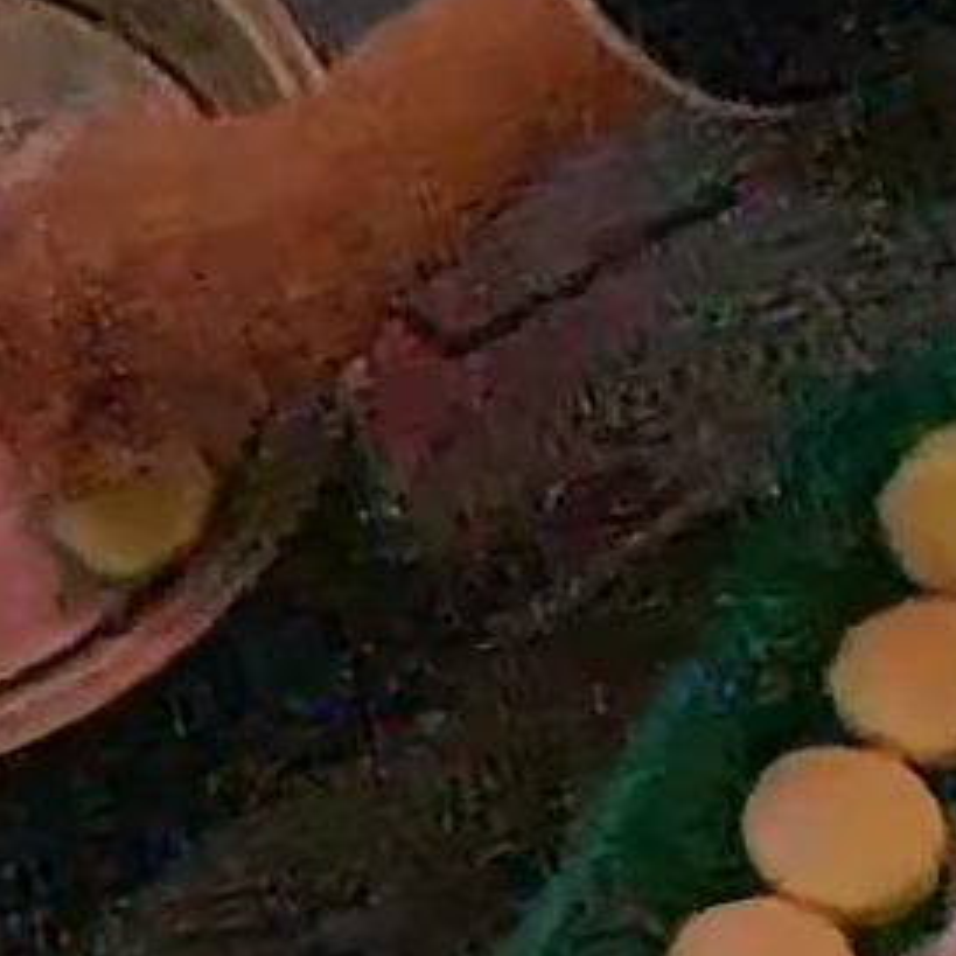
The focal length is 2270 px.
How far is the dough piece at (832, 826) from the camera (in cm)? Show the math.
Edges: (740, 835), (949, 835)
Physical size ≈ 4.4 cm
Size in the image = 949 - 740 = 209 px
Depth = focal length * physical size / size in the image = 2270 * 4.4 / 209 = 47.8 cm
